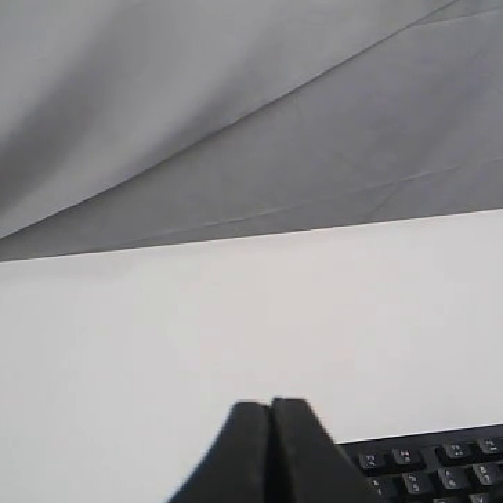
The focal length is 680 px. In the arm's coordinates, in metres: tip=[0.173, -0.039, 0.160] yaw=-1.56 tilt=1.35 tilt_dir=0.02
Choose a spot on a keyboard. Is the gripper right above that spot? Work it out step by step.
Keyboard: at (447, 500)
Going straight down, the gripper lands: below the image
Gap right in the image ≈ 0.083 m
Gap up in the image ≈ 0.142 m
Image right, in the arm's axes = (cos(yaw), sin(yaw)) = (cos(-1.56), sin(-1.56)) = (0.011, -1.000)
Image up, in the arm's axes = (-sin(yaw), cos(yaw)) = (1.000, 0.011)
Move = gap right × image right + gap up × image up = 0.083 × (0.011, -1.000) + 0.142 × (1.000, 0.011) = (0.143, -0.081) m
New position = tip + move = (0.173, -0.039) + (0.143, -0.081) = (0.316, -0.120) m
Length of the move = √(0.143² + (-0.081)²) = 0.164 m
Lined up (within 0.02 m)? 0.164 ≥ 0.02, so no
